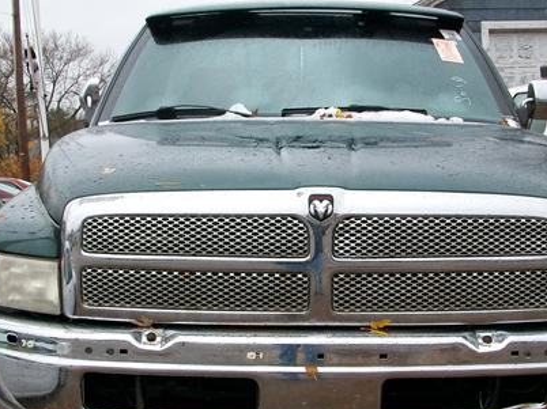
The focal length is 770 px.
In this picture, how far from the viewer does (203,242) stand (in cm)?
214

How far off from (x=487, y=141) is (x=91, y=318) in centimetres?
144

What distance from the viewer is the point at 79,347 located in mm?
2122

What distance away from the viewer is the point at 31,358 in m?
2.17

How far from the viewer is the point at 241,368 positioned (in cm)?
206

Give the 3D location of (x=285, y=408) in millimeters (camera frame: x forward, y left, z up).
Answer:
(2064, -31, -553)

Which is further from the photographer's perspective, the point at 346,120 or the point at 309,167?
the point at 346,120

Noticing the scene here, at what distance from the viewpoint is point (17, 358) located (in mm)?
2195

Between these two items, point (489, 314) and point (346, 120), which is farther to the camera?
point (346, 120)

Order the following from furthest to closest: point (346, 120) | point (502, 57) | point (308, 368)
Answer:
1. point (502, 57)
2. point (346, 120)
3. point (308, 368)

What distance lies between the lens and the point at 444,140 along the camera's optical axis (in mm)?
2617

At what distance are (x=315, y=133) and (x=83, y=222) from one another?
0.88m

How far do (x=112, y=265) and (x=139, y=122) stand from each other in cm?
101

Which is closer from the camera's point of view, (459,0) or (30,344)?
(30,344)

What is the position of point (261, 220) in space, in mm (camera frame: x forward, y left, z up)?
(2136, 32, -46)

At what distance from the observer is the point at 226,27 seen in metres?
3.55

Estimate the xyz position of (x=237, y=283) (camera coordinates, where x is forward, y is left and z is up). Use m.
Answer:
(2.14, 0.10, -0.22)

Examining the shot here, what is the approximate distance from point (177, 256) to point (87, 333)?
330mm

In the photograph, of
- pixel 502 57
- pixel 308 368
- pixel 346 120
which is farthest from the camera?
pixel 502 57

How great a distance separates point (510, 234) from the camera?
2.16 metres

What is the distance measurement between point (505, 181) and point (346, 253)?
0.53 meters

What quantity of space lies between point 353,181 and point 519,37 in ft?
46.6

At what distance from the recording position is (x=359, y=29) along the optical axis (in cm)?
355
